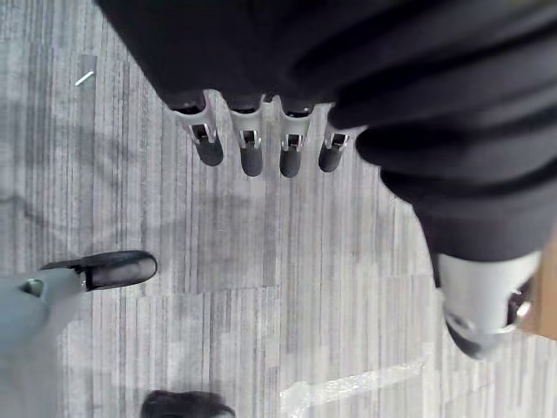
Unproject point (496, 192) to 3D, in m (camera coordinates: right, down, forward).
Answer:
(0.048, -0.007, 0.062)

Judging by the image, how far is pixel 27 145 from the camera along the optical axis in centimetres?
46.7

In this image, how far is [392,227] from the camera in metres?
0.71

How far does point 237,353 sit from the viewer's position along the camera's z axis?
1.970ft

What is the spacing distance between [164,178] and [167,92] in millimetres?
480

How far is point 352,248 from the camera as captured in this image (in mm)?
676

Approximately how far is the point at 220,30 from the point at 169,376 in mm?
646

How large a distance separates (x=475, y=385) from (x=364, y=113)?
3.792 feet

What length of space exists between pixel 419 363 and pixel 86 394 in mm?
812

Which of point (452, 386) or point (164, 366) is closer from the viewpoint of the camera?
point (164, 366)

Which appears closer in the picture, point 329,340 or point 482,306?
point 482,306

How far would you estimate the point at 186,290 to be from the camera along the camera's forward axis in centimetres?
55.7

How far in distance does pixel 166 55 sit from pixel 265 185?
519mm

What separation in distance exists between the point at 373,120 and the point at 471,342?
0.325 ft

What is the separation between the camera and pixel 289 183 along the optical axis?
605mm

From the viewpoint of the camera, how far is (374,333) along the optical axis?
71.9 centimetres

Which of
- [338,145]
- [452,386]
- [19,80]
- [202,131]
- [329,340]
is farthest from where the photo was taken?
[452,386]

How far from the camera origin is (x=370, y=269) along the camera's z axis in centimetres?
69.9

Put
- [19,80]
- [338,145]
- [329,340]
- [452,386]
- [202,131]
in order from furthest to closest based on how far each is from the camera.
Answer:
[452,386], [329,340], [19,80], [338,145], [202,131]

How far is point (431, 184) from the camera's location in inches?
2.74

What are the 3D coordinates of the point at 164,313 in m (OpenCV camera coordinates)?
(-0.240, 0.177, 0.547)

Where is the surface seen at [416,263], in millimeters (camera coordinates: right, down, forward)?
(363, 106, 752)

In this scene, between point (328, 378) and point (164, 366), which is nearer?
point (164, 366)
